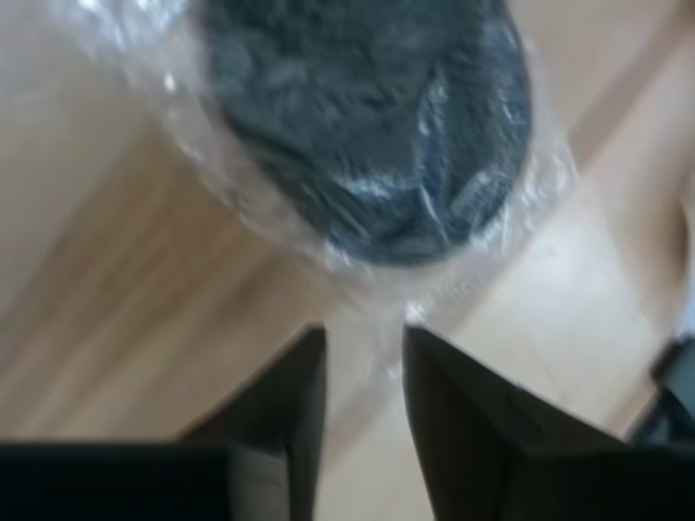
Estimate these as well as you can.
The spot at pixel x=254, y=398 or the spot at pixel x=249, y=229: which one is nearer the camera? the spot at pixel x=254, y=398
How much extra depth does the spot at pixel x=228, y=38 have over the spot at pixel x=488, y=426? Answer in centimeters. ~3.1 centimetres
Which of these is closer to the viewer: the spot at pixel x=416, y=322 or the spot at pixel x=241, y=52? the spot at pixel x=241, y=52
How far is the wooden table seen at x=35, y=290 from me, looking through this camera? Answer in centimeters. ~9.0 centimetres
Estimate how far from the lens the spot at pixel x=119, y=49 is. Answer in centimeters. ~8.7 centimetres
